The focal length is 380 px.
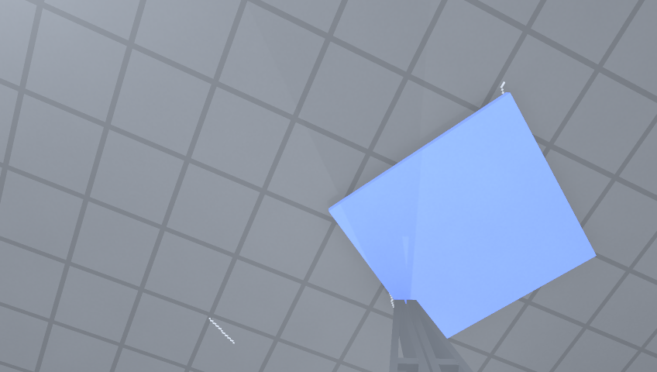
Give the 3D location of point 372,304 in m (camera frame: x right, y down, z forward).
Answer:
(0.013, 0.035, 0.112)

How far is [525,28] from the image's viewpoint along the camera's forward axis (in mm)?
90

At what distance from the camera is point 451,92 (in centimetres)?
9.4

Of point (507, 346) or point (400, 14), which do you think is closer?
point (400, 14)

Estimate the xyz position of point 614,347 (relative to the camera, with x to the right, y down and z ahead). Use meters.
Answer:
(0.090, 0.051, 0.118)

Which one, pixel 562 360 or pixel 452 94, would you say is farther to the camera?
pixel 562 360

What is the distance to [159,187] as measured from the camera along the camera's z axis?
0.100m

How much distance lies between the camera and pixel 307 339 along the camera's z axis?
11.5cm

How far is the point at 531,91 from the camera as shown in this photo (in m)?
0.094

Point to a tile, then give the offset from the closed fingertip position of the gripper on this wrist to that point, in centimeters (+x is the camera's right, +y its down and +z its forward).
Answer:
(466, 220), offset (1.6, -2.6, -0.4)

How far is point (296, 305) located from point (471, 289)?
51 millimetres

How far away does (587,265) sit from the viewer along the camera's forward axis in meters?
0.109

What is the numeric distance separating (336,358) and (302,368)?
0.011m

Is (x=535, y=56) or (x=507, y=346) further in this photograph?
(x=507, y=346)

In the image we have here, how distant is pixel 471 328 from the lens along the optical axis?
11.5 cm

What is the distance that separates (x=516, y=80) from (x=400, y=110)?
29mm

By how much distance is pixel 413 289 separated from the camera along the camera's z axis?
108 mm

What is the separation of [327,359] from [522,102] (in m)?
0.093
